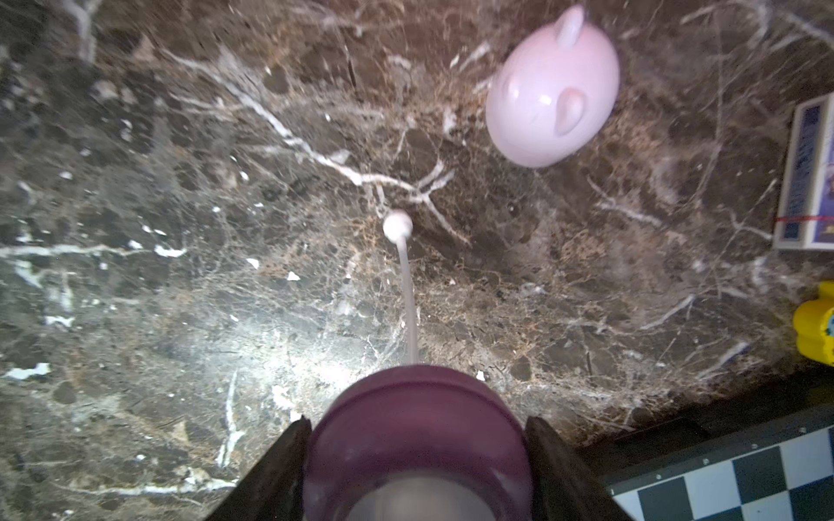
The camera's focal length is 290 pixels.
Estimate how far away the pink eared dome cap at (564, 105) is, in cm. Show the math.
Real size ≈ 6.2 cm
Edges: (513, 51), (593, 136)
Size in the image = sqrt((593 - 513)^2 + (136 - 51)^2) = 117 px
Distance = focal length * real size / size in the image = 290 * 6.2 / 117 = 15.4 cm
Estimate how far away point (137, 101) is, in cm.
19.0
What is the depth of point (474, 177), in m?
0.198
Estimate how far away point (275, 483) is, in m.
0.061
